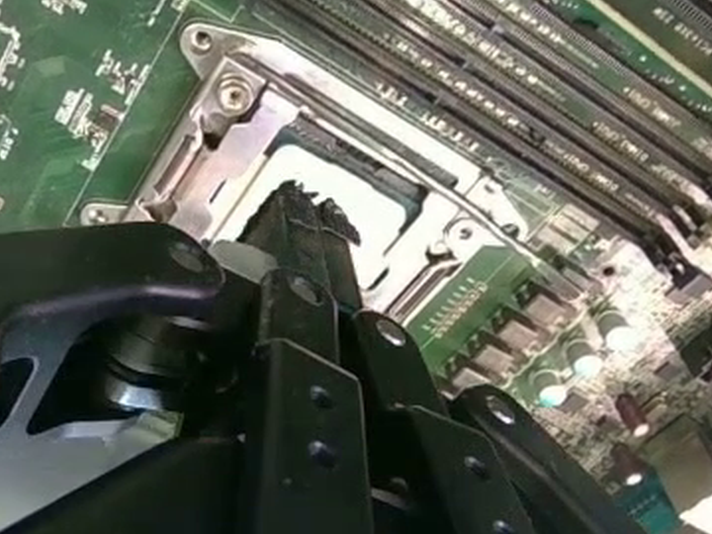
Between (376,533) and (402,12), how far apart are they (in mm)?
125

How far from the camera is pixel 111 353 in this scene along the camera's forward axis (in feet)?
0.338

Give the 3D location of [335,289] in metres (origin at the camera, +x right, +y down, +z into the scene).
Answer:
(-0.004, 0.004, 0.136)

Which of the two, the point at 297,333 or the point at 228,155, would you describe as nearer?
the point at 297,333

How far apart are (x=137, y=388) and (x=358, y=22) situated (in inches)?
4.29

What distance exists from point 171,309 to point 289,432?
0.028 m

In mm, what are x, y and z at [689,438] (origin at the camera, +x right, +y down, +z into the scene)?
(100, 52, 253)

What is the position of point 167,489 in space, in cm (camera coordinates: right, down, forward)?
(-1.9, 2.2, 7.5)

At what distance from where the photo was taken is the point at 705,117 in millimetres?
200

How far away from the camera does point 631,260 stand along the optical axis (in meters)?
0.224

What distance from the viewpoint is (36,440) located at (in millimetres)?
93

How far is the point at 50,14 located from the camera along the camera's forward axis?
0.569 feet

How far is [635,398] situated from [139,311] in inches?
7.56

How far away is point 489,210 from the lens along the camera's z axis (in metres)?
0.210

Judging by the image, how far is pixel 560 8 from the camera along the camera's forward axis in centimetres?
18.1

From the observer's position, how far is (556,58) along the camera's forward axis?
18.7 cm

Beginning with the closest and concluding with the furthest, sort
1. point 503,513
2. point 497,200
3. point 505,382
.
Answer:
point 503,513 → point 497,200 → point 505,382

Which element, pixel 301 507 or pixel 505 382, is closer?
pixel 301 507

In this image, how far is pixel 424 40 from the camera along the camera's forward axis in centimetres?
18.3

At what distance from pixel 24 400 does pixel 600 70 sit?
153mm

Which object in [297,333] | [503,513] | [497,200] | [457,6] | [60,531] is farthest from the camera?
[497,200]

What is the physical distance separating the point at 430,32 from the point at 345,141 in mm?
32

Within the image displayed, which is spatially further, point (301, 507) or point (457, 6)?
point (457, 6)
